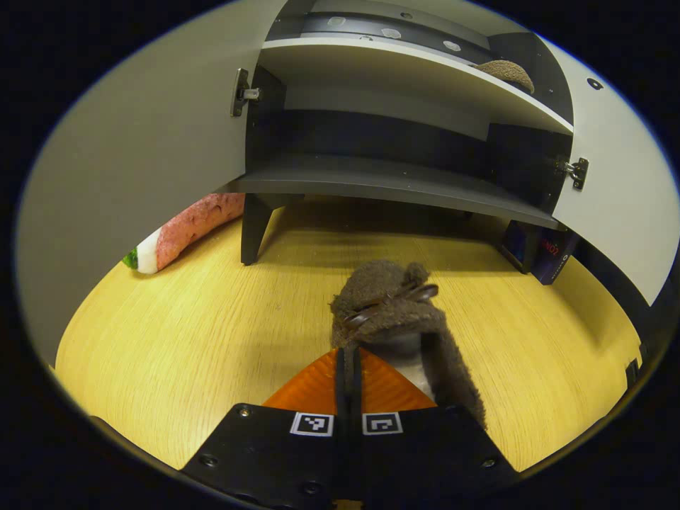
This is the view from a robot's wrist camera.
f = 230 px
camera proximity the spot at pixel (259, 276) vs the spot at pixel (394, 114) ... the spot at pixel (259, 276)
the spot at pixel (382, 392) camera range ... 8.6 centimeters
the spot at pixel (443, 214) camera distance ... 49.2 centimeters
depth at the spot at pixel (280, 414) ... 6.3 centimeters
